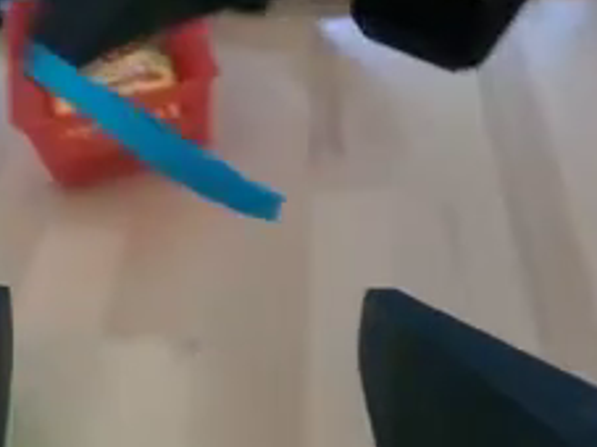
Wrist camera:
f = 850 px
If you stretched a string from the spot at pixel (390, 85) straight to the spot at pixel (224, 109), how long would it be (mm)? Format: JSON
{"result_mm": 97}
Tell me how much more distant the spot at pixel (390, 85) is than the spot at pixel (85, 6). Use mm. Format: JSON
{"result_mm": 342}
Quick one: the spot at pixel (577, 6) or the spot at pixel (222, 293), which is farther out from the camera? Format: JSON
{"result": "spot at pixel (577, 6)"}
